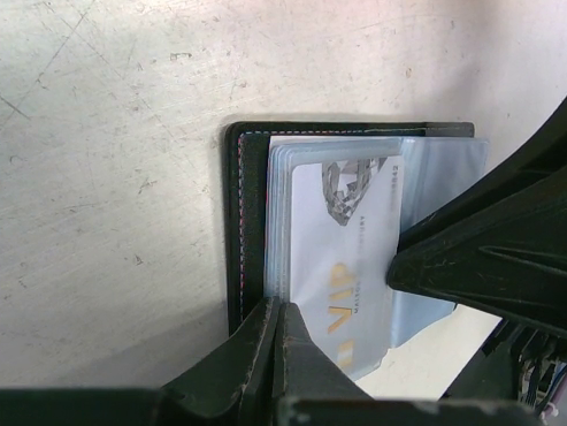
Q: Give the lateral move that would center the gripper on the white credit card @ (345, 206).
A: Looks like 2.3 centimeters to the right.
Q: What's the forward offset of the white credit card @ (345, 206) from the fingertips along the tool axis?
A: 3.2 centimeters along the approach axis.
